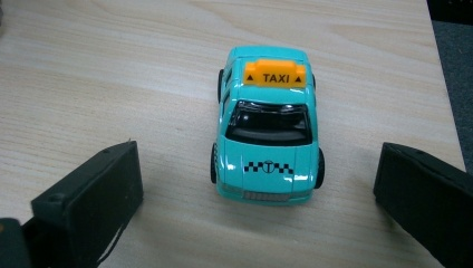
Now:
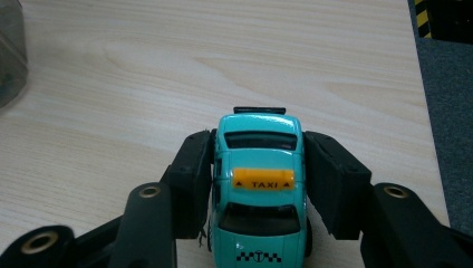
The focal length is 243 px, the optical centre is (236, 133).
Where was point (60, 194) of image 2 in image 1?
[45, 137]
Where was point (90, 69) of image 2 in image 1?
[74, 13]
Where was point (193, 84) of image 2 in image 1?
[188, 27]
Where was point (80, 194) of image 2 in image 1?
[68, 136]
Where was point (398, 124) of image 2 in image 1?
[407, 63]
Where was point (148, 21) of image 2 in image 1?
out of view
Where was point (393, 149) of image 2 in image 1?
[402, 87]
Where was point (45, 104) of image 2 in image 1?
[24, 47]
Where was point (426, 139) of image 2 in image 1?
[437, 77]
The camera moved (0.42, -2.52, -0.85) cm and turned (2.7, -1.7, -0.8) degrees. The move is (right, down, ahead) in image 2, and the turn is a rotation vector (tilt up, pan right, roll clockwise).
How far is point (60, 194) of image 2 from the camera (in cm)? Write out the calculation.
Match in image 1: (45, 137)
Lens distortion: small
Without the rotation = (45, 137) rotated by (-2.7, 1.7, 0.8) degrees = (56, 146)
Disparity in y = 146 − 194 = -48 px
Pixels from centre = 146 − 133 = 13 px
Depth = (focal length × move down − pixels from centre × move ahead) / disparity = (243 × (-2.52) − 13 × (-0.85)) / (-48) = (-612.36 − (-11.05)) / (-48) = -601.31 / (-48) = 12.5 cm
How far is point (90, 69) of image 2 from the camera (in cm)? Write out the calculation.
Match in image 1: (74, 13)
Lens distortion: small
Without the rotation = (74, 13) rotated by (-2.7, 1.7, 0.8) degrees = (89, 27)
Disparity in y = 27 − 69 = -42 px
Pixels from centre = 27 − 133 = -106 px
Depth = (focal length × move down − pixels from centre × move ahead) / disparity = (243 × (-2.52) − (-106) × (-0.85)) / (-42) = (-612.36 − 90.1) / (-42) = -702.46 / (-42) = 16.7 cm
